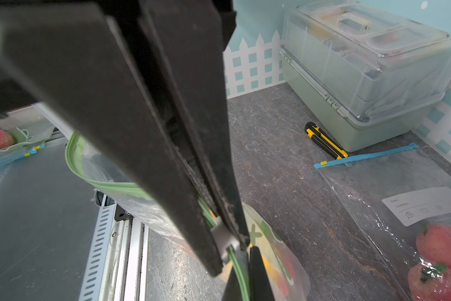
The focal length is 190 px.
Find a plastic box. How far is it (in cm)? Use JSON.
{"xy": [378, 63], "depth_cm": 33.1}
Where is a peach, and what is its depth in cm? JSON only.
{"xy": [448, 300], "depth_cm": 25.1}
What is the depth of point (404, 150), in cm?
46.6
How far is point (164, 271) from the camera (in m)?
0.364
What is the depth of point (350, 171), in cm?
44.8
